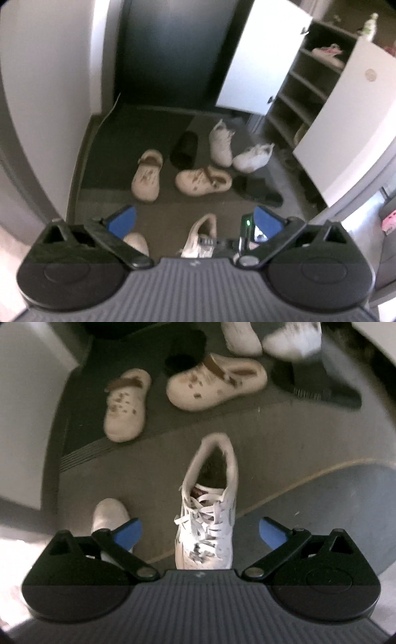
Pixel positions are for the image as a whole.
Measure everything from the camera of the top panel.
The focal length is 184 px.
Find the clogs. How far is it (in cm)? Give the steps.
Location: (147, 175)
Opposite edges: (134, 173), (159, 177)
Size in the image = √((159 - 134)² + (177 - 173)²) = 25 px
Actual size ≈ 9.9 cm
Distance = focal length × actual size / size in the image = 184 × 9.9 / 25 = 72.9 cm
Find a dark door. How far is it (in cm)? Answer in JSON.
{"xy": [173, 49], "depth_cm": 92.2}
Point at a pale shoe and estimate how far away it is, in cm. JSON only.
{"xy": [327, 53], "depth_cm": 62.5}
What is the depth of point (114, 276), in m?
0.05
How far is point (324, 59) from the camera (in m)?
0.65
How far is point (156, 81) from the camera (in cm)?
104.6
